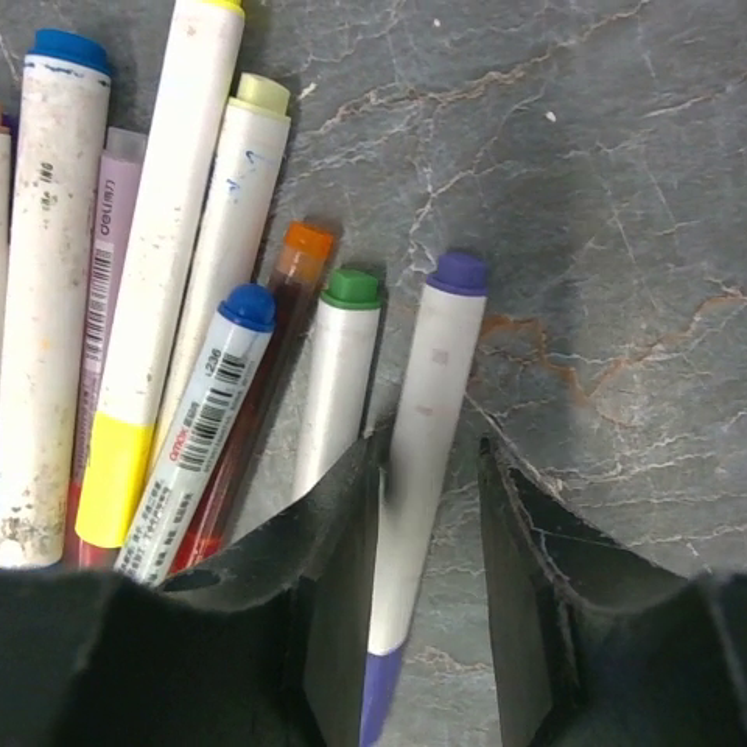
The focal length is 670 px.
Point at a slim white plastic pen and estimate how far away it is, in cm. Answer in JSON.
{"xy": [203, 73], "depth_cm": 12.9}
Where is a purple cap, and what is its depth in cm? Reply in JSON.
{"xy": [459, 276], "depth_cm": 13.7}
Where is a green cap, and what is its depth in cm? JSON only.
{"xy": [354, 287], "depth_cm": 14.0}
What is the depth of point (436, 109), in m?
0.137
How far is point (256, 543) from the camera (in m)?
0.088
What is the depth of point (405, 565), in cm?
15.4
